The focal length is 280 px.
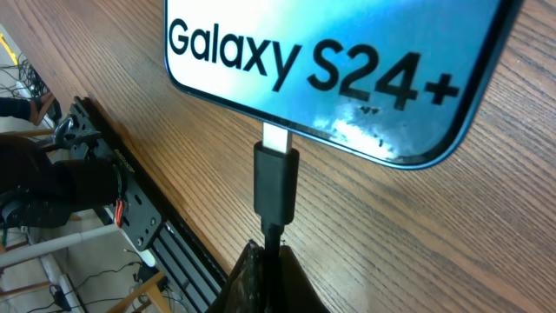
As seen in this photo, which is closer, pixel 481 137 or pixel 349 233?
pixel 481 137

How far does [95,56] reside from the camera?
1.378ft

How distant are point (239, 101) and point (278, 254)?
0.05 m

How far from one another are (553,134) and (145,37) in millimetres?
422

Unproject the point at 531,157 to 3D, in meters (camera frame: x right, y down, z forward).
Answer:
(0.177, 0.002, 0.194)

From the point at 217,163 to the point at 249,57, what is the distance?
27.0 centimetres

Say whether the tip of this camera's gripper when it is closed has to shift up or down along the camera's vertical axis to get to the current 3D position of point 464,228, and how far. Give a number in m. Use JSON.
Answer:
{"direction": "down", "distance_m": 0.021}

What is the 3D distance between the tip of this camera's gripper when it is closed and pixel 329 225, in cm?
18.1

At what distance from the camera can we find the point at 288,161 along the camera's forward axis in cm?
7.7

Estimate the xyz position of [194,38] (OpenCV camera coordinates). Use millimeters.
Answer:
(-20, -29, 70)

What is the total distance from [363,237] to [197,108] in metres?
0.23

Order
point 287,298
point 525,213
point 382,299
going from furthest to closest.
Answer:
point 382,299
point 525,213
point 287,298

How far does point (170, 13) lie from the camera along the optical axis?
73mm

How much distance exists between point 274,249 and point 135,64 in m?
0.38

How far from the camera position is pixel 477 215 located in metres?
0.21

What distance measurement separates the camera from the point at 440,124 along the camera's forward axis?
1.68 inches

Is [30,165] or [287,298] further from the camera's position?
[30,165]

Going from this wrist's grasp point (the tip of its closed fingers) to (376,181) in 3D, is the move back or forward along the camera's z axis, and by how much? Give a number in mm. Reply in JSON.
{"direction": "forward", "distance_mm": 148}

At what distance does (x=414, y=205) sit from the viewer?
230 mm

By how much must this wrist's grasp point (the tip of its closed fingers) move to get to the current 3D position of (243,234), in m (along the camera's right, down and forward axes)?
(-0.035, 0.053, 0.217)

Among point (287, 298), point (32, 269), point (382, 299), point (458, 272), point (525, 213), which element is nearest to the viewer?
point (287, 298)

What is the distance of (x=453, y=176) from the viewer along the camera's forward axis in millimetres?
216

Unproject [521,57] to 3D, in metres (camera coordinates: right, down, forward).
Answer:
(0.170, -0.067, 0.193)

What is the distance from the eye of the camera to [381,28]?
0.04m

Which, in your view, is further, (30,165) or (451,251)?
(30,165)

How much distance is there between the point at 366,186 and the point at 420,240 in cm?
6.0

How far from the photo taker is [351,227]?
255 millimetres
